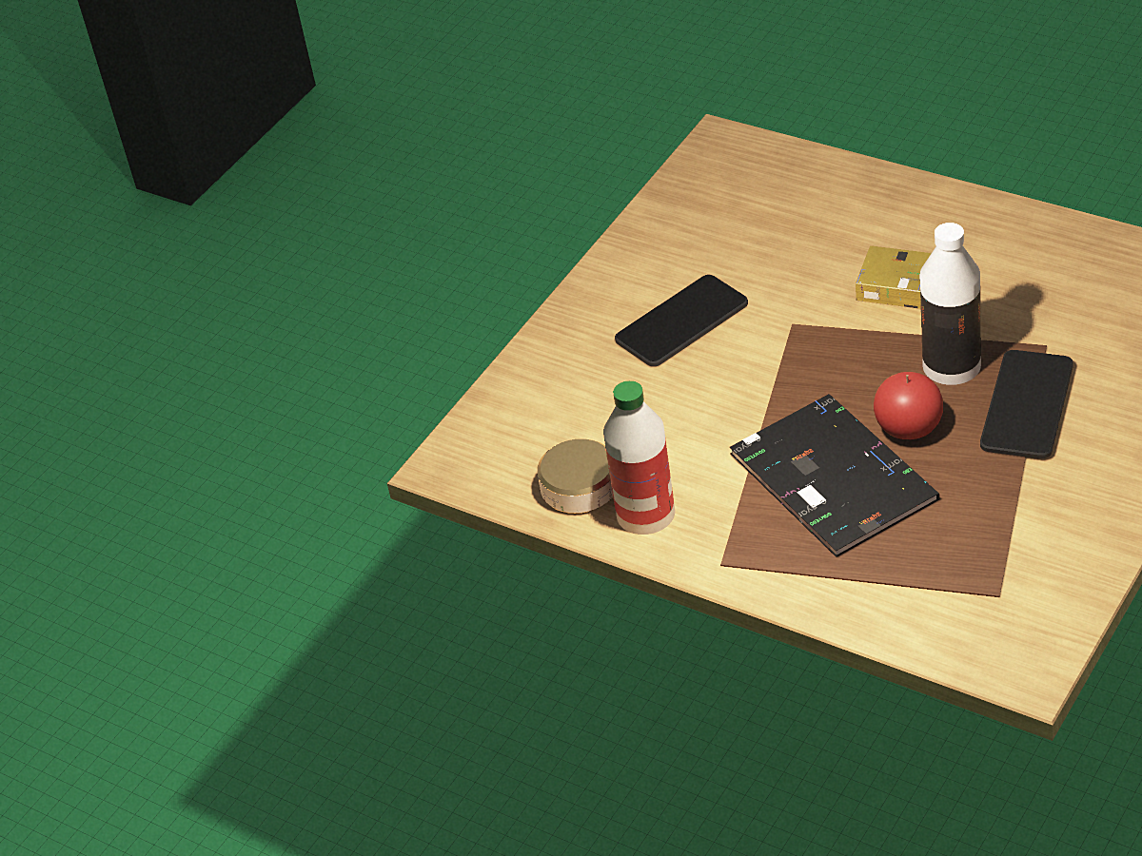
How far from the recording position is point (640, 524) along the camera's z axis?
2535 millimetres

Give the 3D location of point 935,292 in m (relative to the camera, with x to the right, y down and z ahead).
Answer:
(0.384, -0.143, 2.563)

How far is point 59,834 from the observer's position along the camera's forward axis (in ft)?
10.898

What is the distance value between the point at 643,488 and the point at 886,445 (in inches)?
10.83

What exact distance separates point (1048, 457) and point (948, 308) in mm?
188

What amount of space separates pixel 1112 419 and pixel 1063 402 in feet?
0.180

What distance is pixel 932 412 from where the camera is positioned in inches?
100.57

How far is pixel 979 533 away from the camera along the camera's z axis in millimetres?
2486

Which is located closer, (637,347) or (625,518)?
(625,518)

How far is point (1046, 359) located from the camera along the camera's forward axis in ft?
8.682

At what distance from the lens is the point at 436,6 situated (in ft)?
15.307

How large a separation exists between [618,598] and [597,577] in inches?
2.11

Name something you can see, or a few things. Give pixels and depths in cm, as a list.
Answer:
- can [575,476]: 257.0 cm
- phone [1027,404]: 259.9 cm

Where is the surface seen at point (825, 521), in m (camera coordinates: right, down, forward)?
(0.262, 0.097, 2.509)

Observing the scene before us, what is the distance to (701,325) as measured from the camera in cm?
275.8

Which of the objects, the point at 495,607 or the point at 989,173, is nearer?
the point at 495,607

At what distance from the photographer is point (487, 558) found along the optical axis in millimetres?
3597
